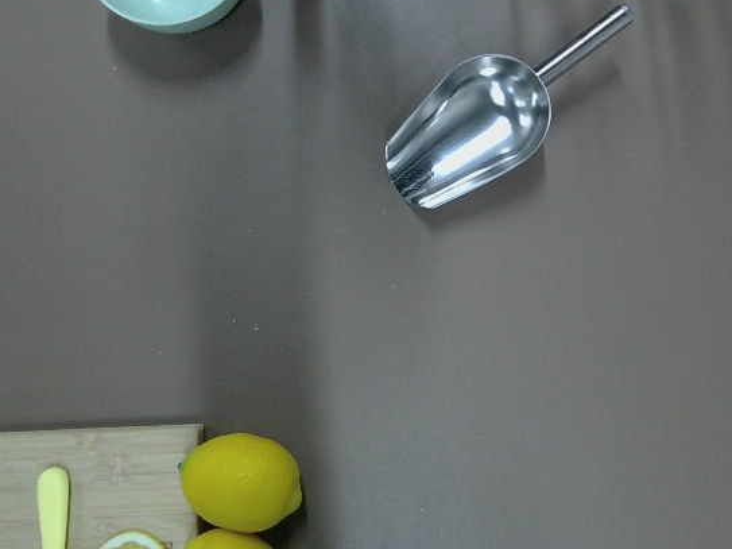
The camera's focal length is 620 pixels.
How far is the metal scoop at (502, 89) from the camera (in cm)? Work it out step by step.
Real span ≈ 8.7 cm
Edge pixels: (471, 58), (546, 133)
Span in the image = √((546 - 471)² + (133 - 58)²) = 106 px
Depth = focal length × real span / span in the image = 620 × 8.7 / 106 = 50.9 cm
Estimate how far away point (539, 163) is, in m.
0.54
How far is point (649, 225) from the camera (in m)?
0.54
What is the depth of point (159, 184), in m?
0.53
